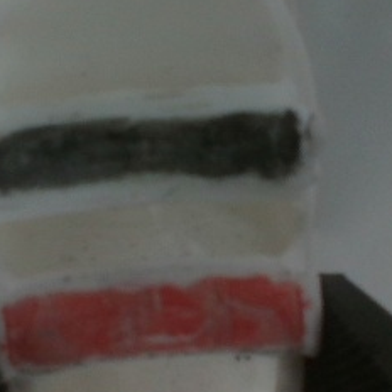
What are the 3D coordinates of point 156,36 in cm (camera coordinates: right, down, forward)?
(-0.5, -2.1, 10.1)

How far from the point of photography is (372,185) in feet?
0.51

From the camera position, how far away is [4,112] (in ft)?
0.32

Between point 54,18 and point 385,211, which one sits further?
point 385,211

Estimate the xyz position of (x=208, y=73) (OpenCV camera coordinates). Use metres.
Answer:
(0.002, -0.016, 0.101)

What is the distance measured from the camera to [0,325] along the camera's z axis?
9.9 centimetres

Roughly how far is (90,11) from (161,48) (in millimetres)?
11

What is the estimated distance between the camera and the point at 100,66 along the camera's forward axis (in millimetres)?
100

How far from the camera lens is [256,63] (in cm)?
10.2

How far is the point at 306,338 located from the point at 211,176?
25 millimetres

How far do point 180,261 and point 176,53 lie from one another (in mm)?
27

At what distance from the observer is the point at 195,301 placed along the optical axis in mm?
98

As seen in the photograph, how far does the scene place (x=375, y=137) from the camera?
0.15 metres

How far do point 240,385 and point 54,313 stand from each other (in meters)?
0.03

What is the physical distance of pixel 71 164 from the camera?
0.10m

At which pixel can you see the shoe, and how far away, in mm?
(135,51), 100 mm

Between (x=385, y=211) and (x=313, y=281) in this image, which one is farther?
(x=385, y=211)
